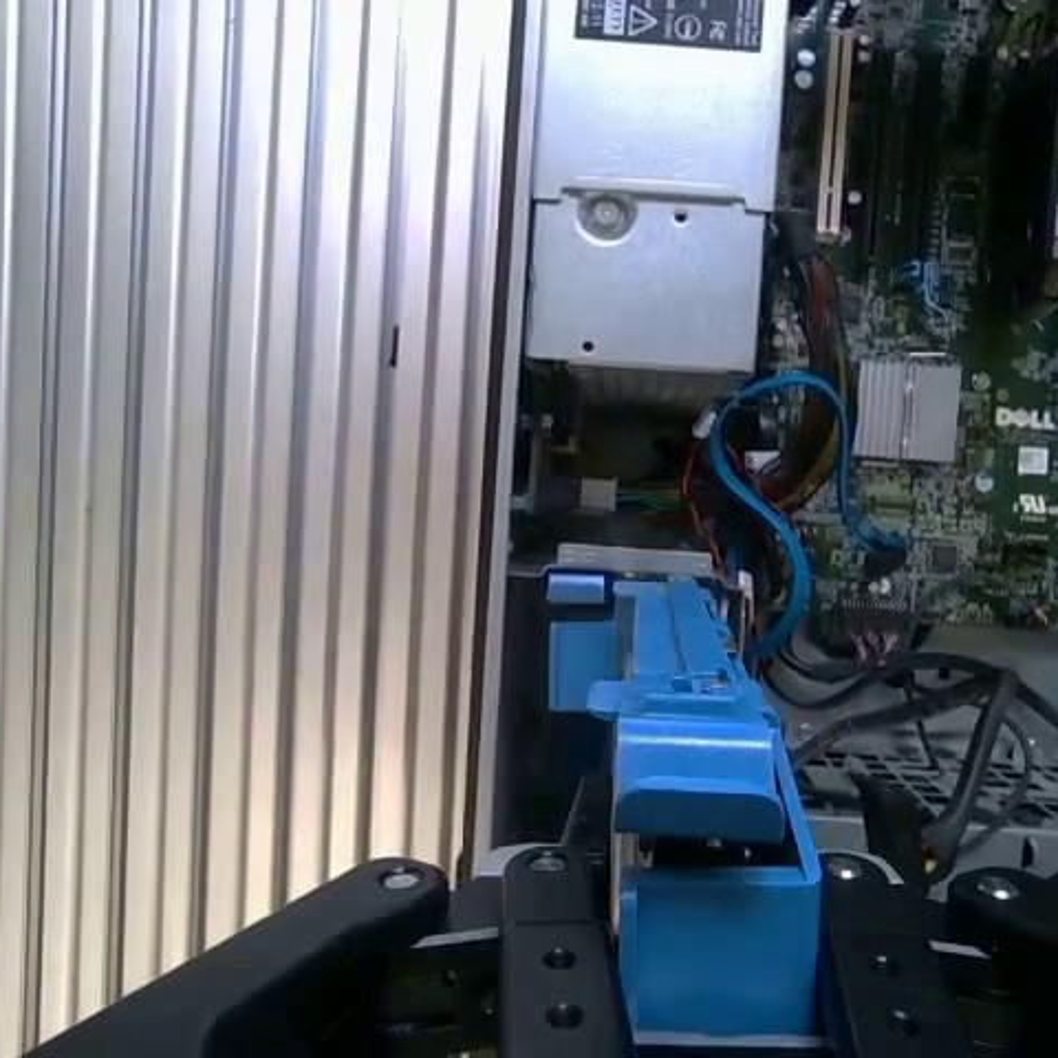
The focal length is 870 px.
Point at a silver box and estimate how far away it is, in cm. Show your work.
Location: (655, 133)
Edge pixels: (641, 366), (664, 45)
Size in the image = √((664 − 641)² + (366 − 45)²) = 322 px
Real size ≈ 8.5 cm
Distance from the camera = focal length × real size / size in the image = 870 × 8.5 / 322 = 23.0 cm
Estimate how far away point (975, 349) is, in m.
0.374
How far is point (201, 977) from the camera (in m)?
0.086
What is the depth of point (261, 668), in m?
0.409
